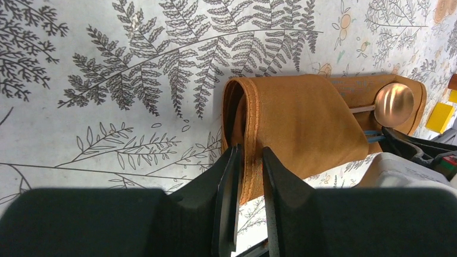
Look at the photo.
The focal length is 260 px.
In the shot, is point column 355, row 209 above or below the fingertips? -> Below.
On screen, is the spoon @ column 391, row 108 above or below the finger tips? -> Above.
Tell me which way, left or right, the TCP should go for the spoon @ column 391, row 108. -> Right!
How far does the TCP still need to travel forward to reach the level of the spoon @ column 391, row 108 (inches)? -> Approximately 3.8 in.
